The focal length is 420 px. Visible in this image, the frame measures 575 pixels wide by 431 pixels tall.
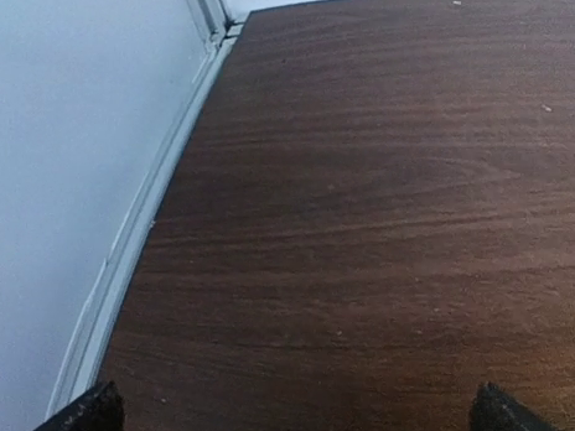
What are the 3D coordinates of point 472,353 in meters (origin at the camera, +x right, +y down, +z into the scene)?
(0.072, 0.055, 0.147)

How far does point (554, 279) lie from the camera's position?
154 millimetres

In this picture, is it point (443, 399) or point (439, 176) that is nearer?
point (443, 399)

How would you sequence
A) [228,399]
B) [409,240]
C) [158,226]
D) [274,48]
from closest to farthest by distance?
1. [228,399]
2. [409,240]
3. [158,226]
4. [274,48]

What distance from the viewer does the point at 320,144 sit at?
24.0 centimetres

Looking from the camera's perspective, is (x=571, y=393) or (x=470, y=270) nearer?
(x=571, y=393)

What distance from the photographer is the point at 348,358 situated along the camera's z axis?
0.159m

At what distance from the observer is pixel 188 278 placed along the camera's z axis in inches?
7.98

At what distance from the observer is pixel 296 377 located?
160mm

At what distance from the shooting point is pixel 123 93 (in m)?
0.255

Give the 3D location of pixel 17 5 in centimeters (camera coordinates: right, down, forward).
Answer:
(-14.4, -10.9, 17.1)

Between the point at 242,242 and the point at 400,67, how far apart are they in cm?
16.6

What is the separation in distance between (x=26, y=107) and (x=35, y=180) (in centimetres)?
3.8

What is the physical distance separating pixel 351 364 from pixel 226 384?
0.172ft

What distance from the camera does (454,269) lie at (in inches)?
6.73

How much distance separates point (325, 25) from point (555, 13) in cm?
20.7

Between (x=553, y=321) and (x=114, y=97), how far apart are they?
0.890 ft

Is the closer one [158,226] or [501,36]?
[158,226]

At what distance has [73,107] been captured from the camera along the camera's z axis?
214 mm

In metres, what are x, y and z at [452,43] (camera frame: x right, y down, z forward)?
(0.124, -0.127, 0.277)

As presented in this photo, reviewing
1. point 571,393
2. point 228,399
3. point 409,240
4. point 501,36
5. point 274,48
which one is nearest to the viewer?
point 571,393

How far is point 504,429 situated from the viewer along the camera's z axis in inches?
2.98

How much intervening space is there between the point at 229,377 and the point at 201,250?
70 millimetres
